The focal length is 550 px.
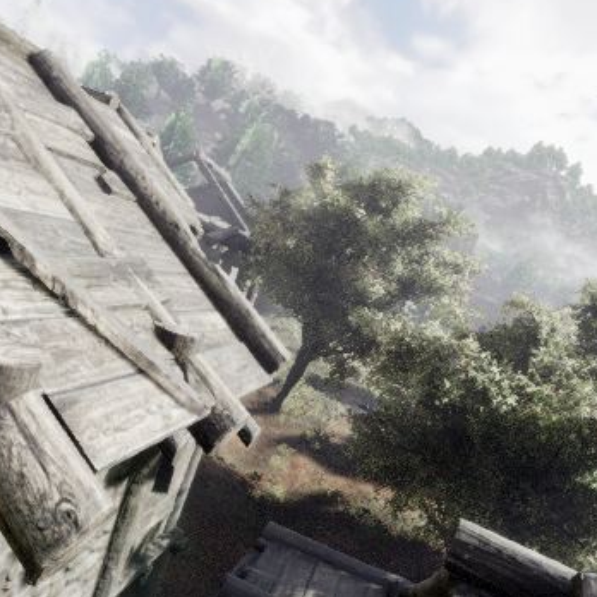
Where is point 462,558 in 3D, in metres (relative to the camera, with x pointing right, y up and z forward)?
(1.26, -2.08, 4.54)

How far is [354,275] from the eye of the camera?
54.4 ft

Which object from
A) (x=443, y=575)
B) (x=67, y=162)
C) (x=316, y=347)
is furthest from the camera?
(x=316, y=347)

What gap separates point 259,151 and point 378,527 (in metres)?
39.8

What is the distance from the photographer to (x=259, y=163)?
54303 millimetres

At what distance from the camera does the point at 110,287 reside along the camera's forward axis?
5.01m

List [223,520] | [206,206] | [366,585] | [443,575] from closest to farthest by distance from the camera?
[443,575] < [366,585] < [223,520] < [206,206]

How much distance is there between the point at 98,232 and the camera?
18.5 ft

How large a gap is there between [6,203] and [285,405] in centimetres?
1726

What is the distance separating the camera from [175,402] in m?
4.69

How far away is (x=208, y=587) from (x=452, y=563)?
9.01m

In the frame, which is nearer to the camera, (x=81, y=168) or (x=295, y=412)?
(x=81, y=168)

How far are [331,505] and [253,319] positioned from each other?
10.8m

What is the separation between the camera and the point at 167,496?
692 cm

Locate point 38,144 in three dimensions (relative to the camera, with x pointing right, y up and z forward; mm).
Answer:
(-2929, 1723, 5861)

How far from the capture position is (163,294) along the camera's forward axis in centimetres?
583

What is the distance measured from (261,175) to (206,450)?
1815 inches

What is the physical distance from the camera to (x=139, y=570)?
669 centimetres

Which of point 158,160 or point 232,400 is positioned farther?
point 158,160

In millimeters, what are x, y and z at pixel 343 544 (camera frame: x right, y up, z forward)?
(1127, -6638, 14780)

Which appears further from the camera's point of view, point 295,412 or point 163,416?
point 295,412

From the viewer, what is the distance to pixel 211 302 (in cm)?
740

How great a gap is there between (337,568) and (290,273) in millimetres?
12363
